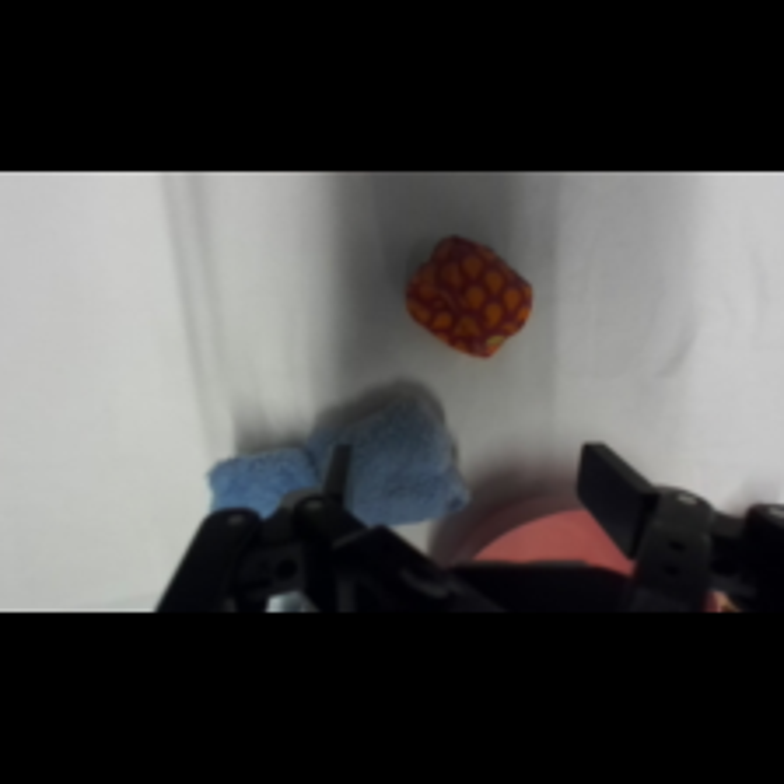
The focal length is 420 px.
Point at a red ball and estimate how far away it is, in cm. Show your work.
Position in the image: (470, 295)
Edges: (426, 263), (512, 334)
Size in the image = √((512 - 426)² + (334 - 263)²) = 112 px
Actual size ≈ 6.4 cm
Depth = focal length × actual size / size in the image = 420 × 6.4 / 112 = 24.0 cm
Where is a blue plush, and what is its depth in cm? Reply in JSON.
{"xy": [376, 463], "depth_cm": 25.4}
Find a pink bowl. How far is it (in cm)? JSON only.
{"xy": [544, 533], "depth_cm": 31.2}
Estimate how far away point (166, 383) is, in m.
0.294
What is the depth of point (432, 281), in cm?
24.6
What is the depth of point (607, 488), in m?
0.134
